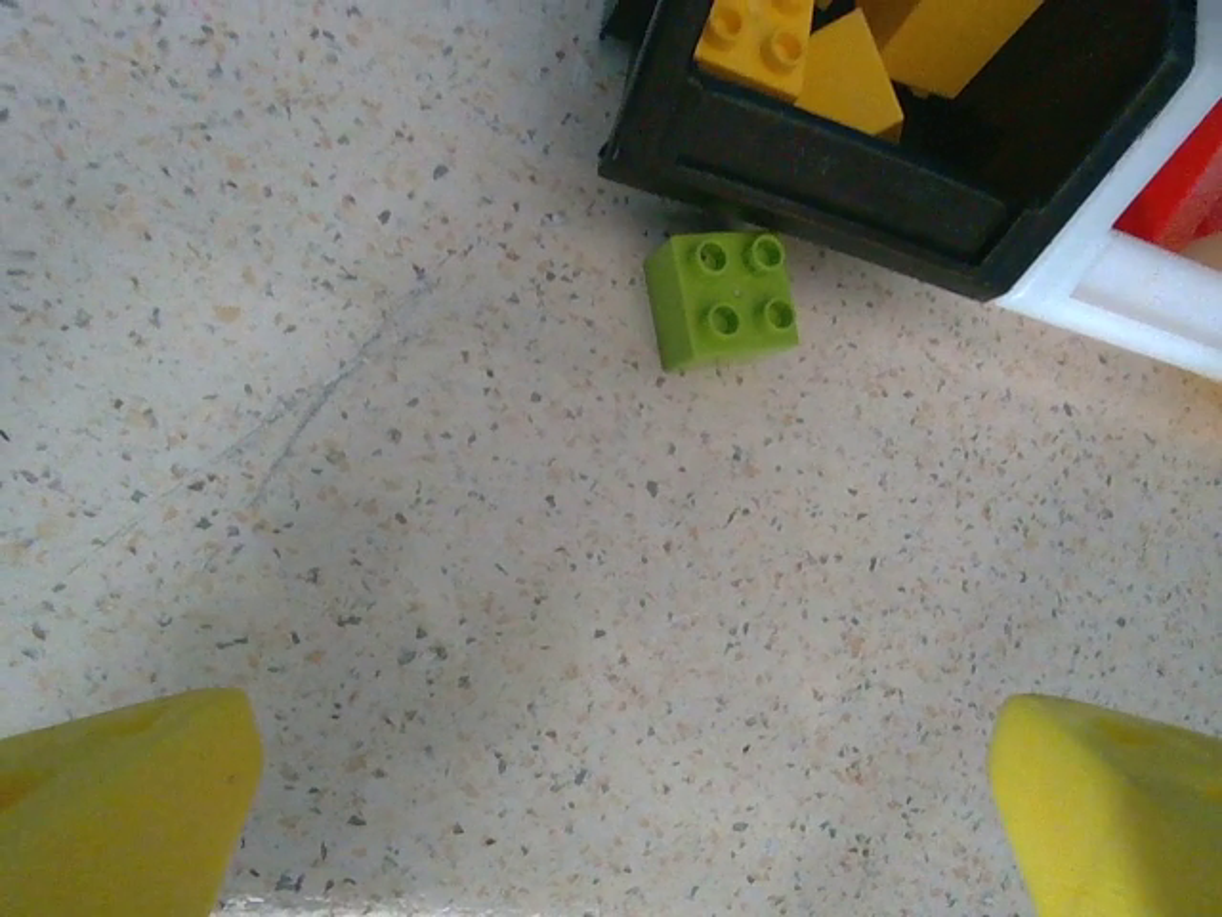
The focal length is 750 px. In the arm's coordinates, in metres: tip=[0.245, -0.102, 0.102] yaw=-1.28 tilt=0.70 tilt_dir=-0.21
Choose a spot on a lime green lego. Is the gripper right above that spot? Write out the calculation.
Lime green lego: pixel (724, 295)
Spot straight below the gripper: (480, 644)
Offset right in the image ≈ 0.055 m
Offset up in the image ≈ 0.087 m
Image right, in the arm's axes = (cos(yaw), sin(yaw)) = (cos(-1.28), sin(-1.28)) = (0.287, -0.958)
Image up, in the arm's axes = (-sin(yaw), cos(yaw)) = (0.958, 0.287)
Move = offset right × image right + offset up × image up = 0.055 × (0.287, -0.958) + 0.087 × (0.958, 0.287) = (0.099, -0.028) m
Target = tip + move = (0.245, -0.102) + (0.099, -0.028) = (0.344, -0.130) m
Distance to move = √(0.099² + (-0.028)²) = 0.103 m
Lined up (within 0.02 m)? 0.103 ≥ 0.02, so no
